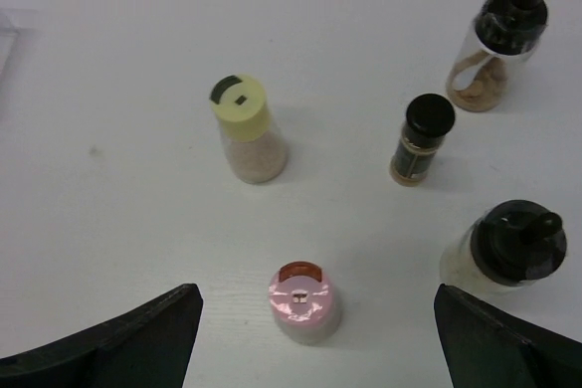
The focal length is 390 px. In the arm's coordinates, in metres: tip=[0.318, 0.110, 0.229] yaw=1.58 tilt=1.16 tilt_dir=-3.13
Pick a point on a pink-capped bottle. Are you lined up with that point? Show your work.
Pink-capped bottle: pixel (304, 303)
Where the gripper would land if lowered vertically: (321, 322)
Gap right in the picture ≈ -0.012 m
Gap up in the picture ≈ 0.013 m
Picture right, in the arm's axes = (cos(yaw), sin(yaw)) = (cos(1.58), sin(1.58)) = (-0.009, 1.000)
Picture up, in the arm's axes = (-sin(yaw), cos(yaw)) = (-1.000, -0.009)
Move = gap right × picture right + gap up × picture up = -0.012 × (-0.009, 1.000) + 0.013 × (-1.000, -0.009) = (-0.013, -0.012) m
Goal = tip + move = (0.318, 0.110) + (-0.013, -0.012) = (0.305, 0.098) m
Distance to move = √((-0.013)² + (-0.012)²) = 0.018 m
Lined up (within 0.02 m)? 0.018 < 0.02, so yes
